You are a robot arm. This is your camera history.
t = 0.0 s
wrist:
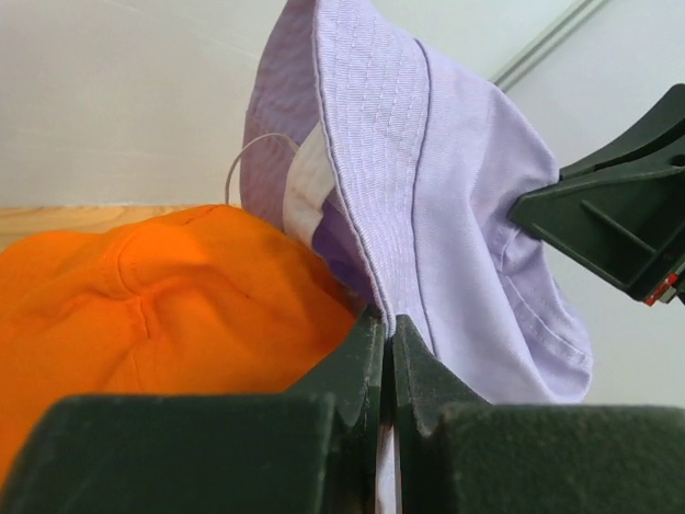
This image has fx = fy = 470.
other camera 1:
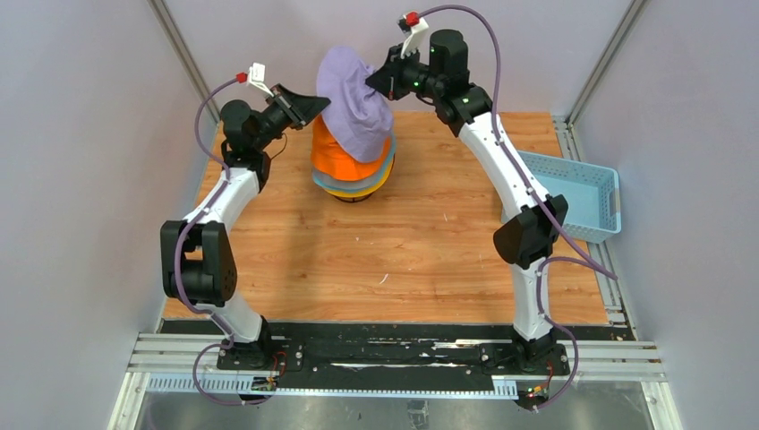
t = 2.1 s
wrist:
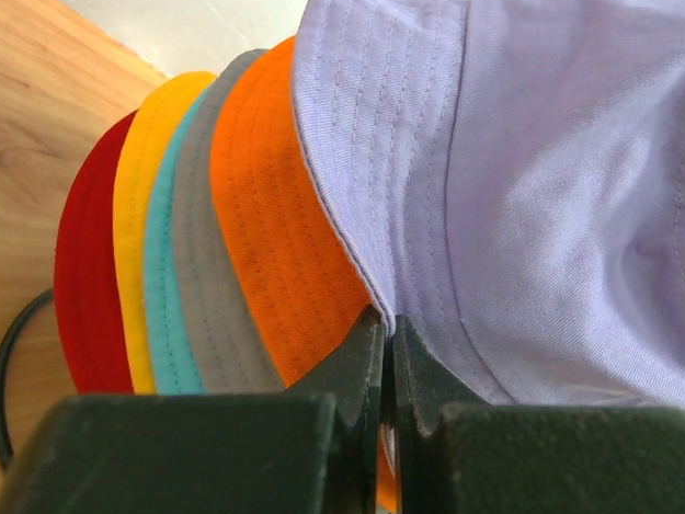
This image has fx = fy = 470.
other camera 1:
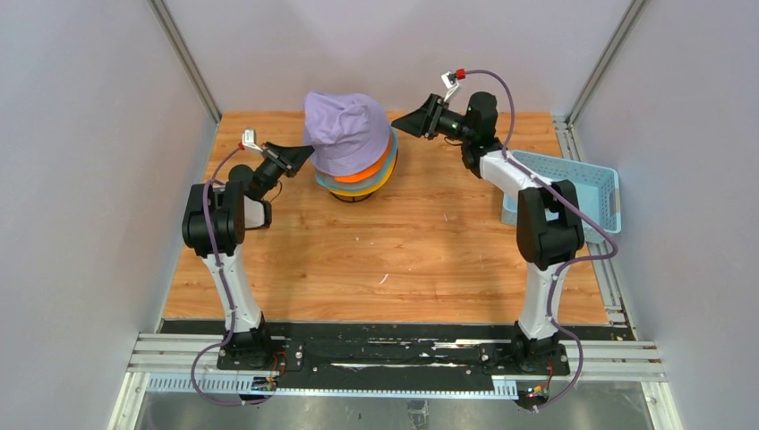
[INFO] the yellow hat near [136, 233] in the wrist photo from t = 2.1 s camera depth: 158mm
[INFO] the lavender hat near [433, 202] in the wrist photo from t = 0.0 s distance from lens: 169mm
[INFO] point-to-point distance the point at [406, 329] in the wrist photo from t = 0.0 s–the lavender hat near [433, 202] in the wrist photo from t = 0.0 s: 65mm
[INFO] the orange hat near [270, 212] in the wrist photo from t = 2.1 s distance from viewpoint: 141mm
